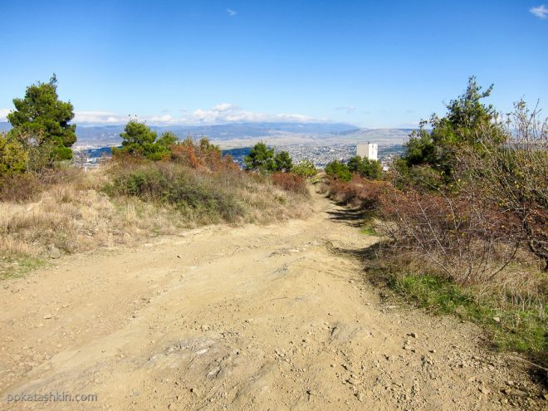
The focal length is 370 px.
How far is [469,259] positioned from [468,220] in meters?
0.81

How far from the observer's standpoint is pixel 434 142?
15.1 metres

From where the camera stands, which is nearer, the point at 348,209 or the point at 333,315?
the point at 333,315

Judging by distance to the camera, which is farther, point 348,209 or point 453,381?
point 348,209

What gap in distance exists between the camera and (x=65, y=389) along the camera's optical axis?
335 centimetres

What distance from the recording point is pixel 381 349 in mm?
3824

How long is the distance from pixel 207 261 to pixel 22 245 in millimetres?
3629

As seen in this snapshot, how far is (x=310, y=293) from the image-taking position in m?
5.34

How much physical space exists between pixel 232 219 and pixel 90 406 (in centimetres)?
949

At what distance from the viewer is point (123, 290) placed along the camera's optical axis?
6.20 m

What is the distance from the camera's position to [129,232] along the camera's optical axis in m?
9.59

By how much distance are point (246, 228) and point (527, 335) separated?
29.9 feet

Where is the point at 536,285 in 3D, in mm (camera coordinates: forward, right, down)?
(5020, 3557, 1079)

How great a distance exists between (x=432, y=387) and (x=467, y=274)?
2409mm

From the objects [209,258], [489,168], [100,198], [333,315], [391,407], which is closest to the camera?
[391,407]

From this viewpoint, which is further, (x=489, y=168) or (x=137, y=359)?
(x=489, y=168)

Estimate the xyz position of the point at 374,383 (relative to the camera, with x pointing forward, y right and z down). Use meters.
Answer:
(3.28, 0.89, 1.57)

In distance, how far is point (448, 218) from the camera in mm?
5730

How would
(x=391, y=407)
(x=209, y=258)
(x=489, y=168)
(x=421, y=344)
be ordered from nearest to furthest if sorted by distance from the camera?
1. (x=391, y=407)
2. (x=421, y=344)
3. (x=489, y=168)
4. (x=209, y=258)

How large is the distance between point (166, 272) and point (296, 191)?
46.0 ft

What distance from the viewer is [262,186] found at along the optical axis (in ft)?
57.7

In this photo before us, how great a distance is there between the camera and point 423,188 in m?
13.2

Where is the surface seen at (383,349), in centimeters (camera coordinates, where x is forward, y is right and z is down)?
(382, 112, 148)
